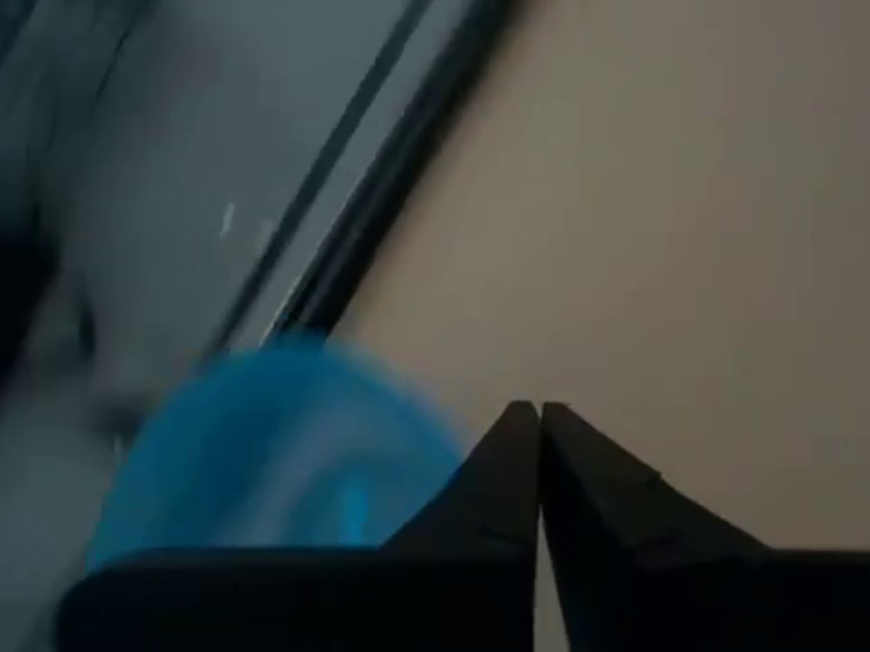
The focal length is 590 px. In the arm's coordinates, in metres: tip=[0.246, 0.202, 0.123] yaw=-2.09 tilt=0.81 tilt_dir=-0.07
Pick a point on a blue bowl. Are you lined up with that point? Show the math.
Blue bowl: at (265, 451)
Going straight down, the gripper lands at: (662, 491)
Offset right in the image ≈ -0.180 m
Offset up in the image ≈ 0.024 m
Image right, in the arm's axes = (cos(yaw), sin(yaw)) = (cos(-2.09), sin(-2.09)) = (-0.496, -0.868)
Image up, in the arm's axes = (-sin(yaw), cos(yaw)) = (0.868, -0.496)
Move = offset right · image right + offset up · image up = -0.180 · (-0.496, -0.868) + 0.024 · (0.868, -0.496) = (0.110, 0.144) m
Target = tip + move = (0.246, 0.202) + (0.110, 0.144) = (0.356, 0.346) m
Length of the move = √(0.110² + 0.144²) = 0.181 m
Lined up (within 0.02 m)? 0.181 ≥ 0.02, so no
